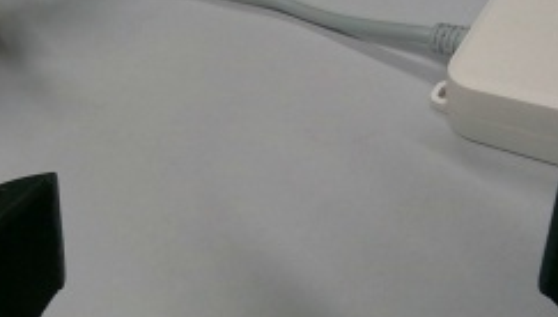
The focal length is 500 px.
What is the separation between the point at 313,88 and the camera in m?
0.232

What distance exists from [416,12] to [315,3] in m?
0.056

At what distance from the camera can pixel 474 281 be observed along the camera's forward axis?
159 mm

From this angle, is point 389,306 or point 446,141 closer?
point 389,306

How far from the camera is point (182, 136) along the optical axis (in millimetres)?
237

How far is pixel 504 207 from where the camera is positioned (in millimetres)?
171

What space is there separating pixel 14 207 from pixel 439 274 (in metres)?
0.130

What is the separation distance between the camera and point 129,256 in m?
0.201

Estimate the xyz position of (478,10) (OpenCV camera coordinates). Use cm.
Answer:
(9.1, -6.8, 23.3)

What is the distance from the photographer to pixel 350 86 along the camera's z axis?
8.91 inches

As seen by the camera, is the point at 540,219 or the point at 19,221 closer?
the point at 19,221

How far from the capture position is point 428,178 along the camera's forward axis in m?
0.186

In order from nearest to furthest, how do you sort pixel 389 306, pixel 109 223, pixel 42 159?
pixel 389 306 < pixel 109 223 < pixel 42 159

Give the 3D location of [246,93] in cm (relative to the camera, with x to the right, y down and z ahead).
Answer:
(-1.6, -3.2, 24.3)

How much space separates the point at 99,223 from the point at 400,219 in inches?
5.04

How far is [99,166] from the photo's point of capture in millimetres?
240

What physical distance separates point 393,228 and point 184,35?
17.6cm

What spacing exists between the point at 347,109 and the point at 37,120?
179 mm

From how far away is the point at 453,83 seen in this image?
17.5cm

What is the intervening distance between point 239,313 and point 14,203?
0.111 m

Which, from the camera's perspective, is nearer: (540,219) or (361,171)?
(540,219)

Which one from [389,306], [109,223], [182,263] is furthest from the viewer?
[109,223]

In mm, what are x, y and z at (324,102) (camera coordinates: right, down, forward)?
(20, -25, 224)
